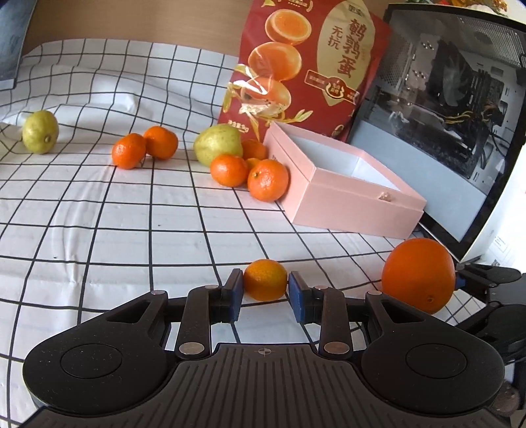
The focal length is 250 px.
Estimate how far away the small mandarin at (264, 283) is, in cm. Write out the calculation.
True size ≈ 2.5 cm
Endpoints: (264, 301), (266, 259)
Size in pixels = √((266 − 264)² + (301 − 259)²) = 42 px
Distance = focal length × true size / size in pixels = 250 × 2.5 / 42 = 14.9 cm
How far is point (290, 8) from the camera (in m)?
0.303
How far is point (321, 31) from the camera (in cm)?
32.5
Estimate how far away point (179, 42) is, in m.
0.353
